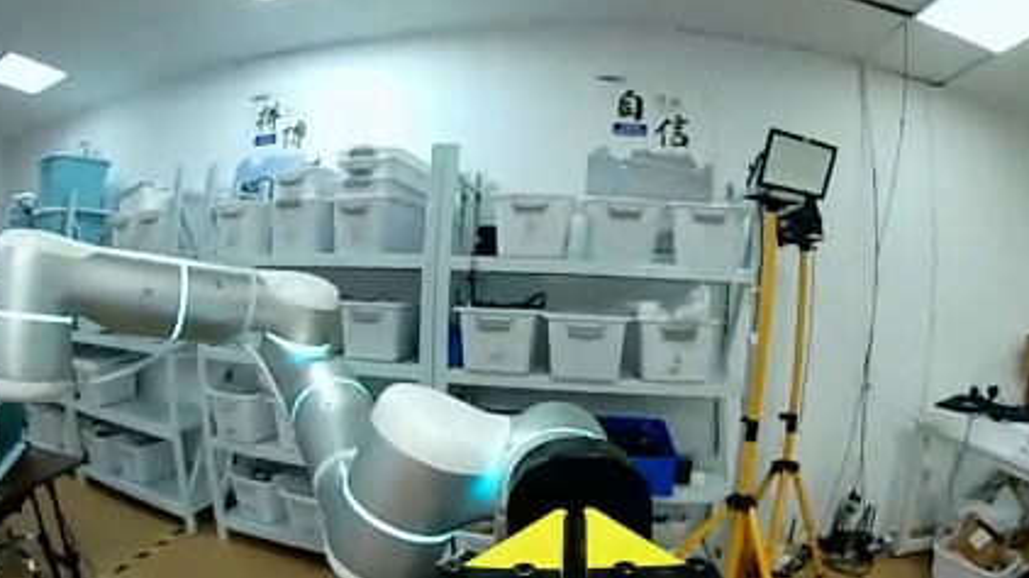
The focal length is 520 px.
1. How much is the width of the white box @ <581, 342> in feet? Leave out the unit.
0.8
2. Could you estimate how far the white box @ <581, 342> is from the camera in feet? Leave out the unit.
5.8
